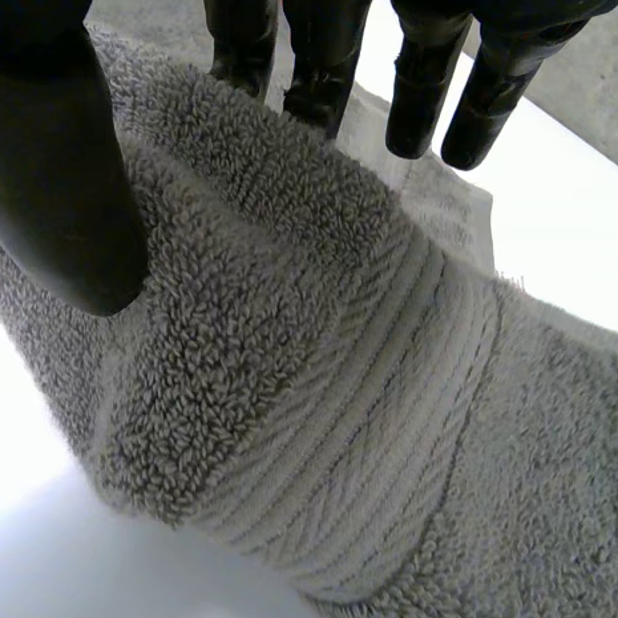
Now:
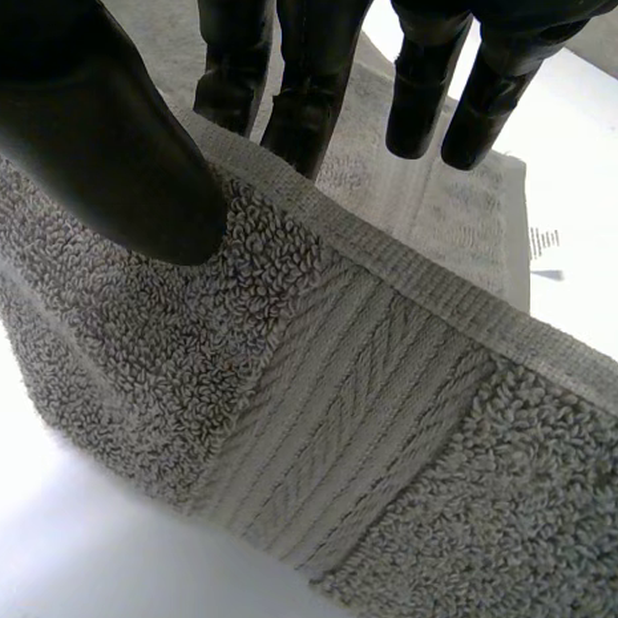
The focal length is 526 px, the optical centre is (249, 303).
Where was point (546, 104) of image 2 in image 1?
[514, 162]
